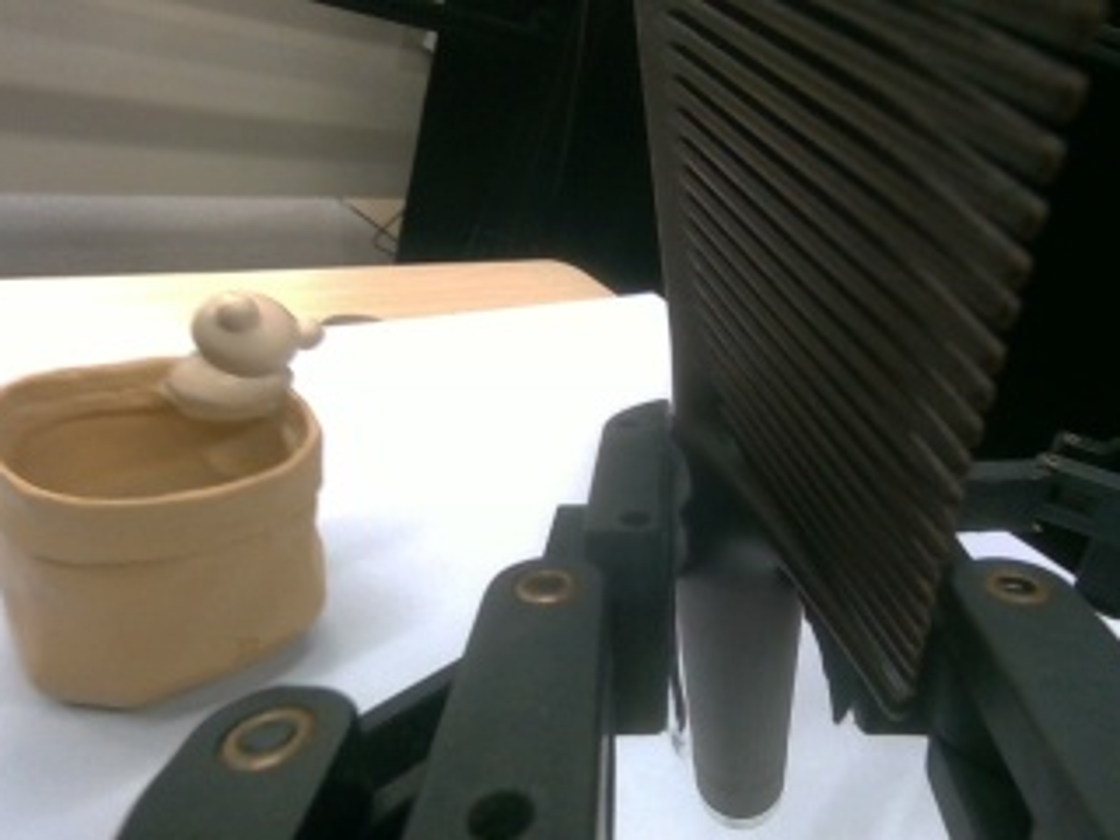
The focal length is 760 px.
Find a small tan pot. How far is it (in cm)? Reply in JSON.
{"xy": [155, 558], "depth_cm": 18.3}
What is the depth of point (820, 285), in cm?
6.4
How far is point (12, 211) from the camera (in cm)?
139.5
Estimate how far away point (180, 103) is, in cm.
127.6
